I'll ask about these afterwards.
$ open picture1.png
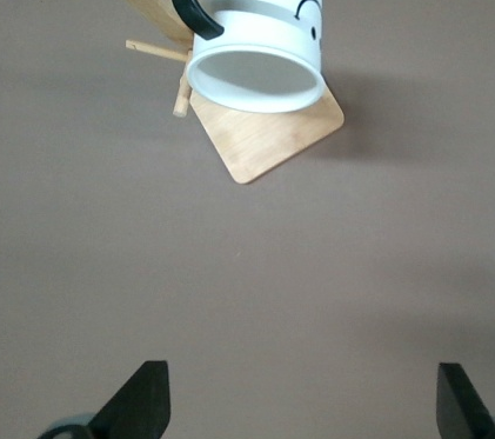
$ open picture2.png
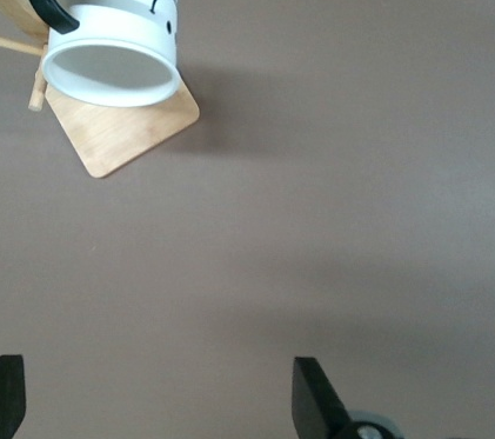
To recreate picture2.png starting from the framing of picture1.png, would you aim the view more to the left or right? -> right
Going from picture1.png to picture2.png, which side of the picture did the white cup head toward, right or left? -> left
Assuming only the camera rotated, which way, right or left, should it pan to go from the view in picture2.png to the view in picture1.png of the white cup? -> left
